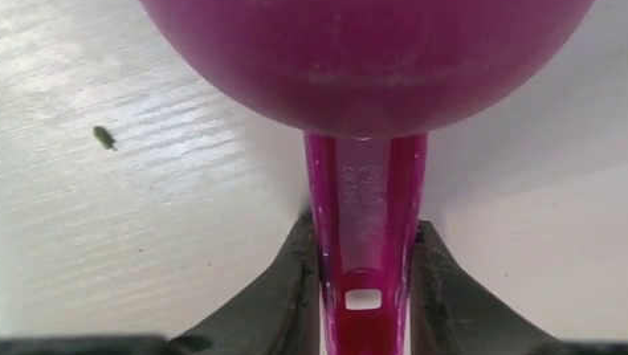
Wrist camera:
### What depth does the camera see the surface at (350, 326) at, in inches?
That's 5.6 inches.

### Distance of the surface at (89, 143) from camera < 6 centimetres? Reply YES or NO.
NO

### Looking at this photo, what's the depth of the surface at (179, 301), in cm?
It's roughly 17.0 centimetres from the lens.

